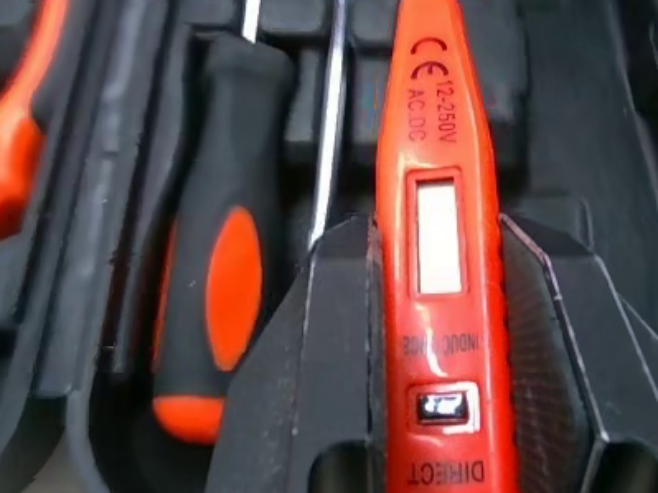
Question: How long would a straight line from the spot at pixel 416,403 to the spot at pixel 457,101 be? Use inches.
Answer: 1.9

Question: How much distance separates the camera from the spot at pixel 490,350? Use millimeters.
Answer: 80

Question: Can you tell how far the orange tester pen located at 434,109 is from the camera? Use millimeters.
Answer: 99

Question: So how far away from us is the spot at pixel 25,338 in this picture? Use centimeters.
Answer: 12.8

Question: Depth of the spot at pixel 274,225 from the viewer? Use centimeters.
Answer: 14.3

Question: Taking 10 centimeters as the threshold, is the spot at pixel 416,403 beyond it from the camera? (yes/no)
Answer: no

